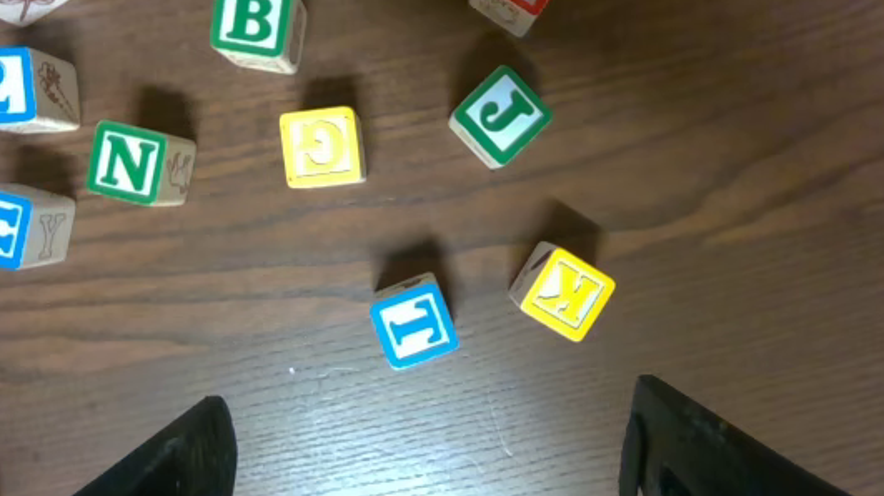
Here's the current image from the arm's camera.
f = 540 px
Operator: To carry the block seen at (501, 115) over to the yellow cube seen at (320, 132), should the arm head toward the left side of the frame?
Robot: yes
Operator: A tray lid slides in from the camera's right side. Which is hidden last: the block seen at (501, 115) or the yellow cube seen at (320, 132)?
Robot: the yellow cube
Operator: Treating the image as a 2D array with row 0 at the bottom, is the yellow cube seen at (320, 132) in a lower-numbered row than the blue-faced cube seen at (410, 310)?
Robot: no
